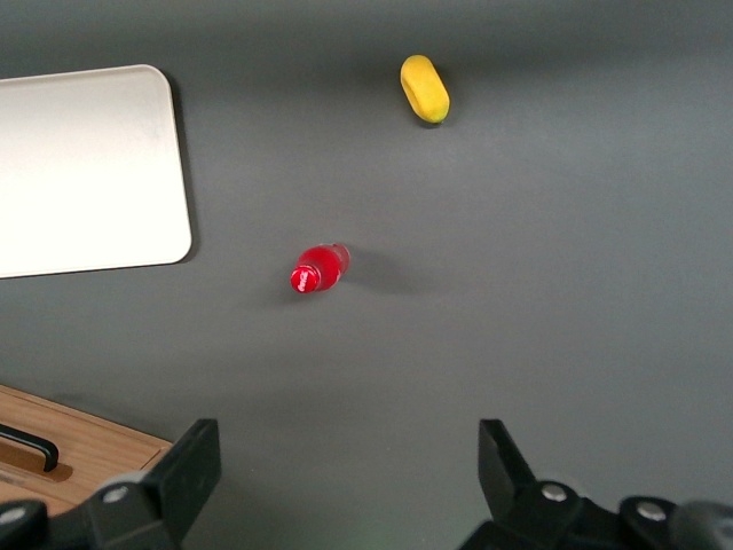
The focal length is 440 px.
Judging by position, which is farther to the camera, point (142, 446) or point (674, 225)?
point (142, 446)

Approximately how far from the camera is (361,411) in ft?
2.15

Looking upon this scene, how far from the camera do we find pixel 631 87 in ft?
1.89

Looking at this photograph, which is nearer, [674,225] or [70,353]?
[674,225]

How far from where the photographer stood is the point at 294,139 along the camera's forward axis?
1.961 ft

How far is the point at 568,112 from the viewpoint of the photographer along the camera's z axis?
1.909ft

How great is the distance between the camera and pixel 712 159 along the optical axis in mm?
587

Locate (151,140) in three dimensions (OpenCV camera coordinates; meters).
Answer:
(-0.304, -0.187, 0.605)

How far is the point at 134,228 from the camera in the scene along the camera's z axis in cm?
62.4

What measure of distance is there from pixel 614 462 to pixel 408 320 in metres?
0.38

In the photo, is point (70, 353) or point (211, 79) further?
point (70, 353)

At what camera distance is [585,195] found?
23.53 inches

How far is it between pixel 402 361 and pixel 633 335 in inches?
13.08

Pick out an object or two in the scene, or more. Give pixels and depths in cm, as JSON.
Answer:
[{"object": "black handle", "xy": [34, 442], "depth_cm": 55.0}, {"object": "beige tray", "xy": [86, 171], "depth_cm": 61.3}, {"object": "cabinet", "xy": [81, 458], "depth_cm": 58.4}, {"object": "red bottle", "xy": [317, 269], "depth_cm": 42.4}]

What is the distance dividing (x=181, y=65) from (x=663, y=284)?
2.386 ft

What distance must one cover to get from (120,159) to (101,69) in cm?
12.0

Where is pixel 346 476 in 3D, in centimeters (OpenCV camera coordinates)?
(-3.8, 30.6, 67.1)

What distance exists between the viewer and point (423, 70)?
0.53m
